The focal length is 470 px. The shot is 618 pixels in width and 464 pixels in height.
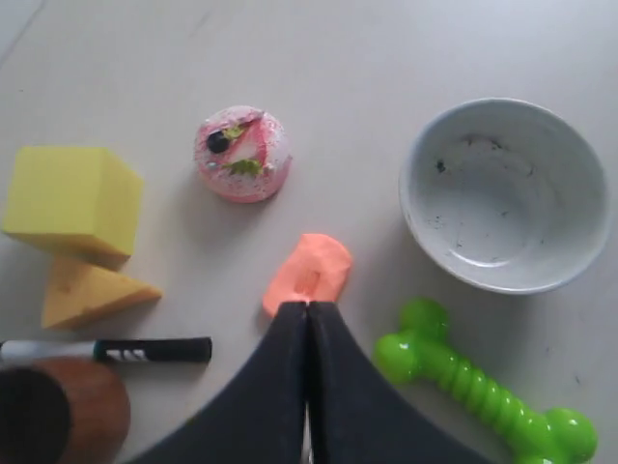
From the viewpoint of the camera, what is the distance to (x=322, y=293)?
0.318m

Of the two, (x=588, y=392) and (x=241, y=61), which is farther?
(x=241, y=61)

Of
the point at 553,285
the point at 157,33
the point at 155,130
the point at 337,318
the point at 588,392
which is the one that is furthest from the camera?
the point at 157,33

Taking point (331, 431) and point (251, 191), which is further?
point (251, 191)

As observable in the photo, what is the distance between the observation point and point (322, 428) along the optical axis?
76 mm

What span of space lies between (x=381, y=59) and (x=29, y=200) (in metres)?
0.275

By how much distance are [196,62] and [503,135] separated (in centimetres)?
24.5

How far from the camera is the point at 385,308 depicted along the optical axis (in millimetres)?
325

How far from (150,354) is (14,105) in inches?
9.34

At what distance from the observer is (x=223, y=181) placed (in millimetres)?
321

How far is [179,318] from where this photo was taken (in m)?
0.330

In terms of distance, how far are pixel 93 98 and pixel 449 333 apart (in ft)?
1.071

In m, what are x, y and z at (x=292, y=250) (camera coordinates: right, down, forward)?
(-0.011, 0.029, 0.340)

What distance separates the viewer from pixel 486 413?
0.281m

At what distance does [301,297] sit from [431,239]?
97 millimetres

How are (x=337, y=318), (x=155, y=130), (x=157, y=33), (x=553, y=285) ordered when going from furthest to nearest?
(x=157, y=33) → (x=155, y=130) → (x=553, y=285) → (x=337, y=318)

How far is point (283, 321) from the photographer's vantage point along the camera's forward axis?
0.102 metres

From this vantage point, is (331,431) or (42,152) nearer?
(331,431)

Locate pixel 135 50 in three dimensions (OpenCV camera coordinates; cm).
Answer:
(-14.3, -13.3, 40.0)

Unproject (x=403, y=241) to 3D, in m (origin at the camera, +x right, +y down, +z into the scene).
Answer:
(0.068, 0.022, 0.338)

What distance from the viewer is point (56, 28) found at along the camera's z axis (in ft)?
1.354

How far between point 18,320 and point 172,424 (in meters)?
0.134

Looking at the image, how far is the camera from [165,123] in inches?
14.87
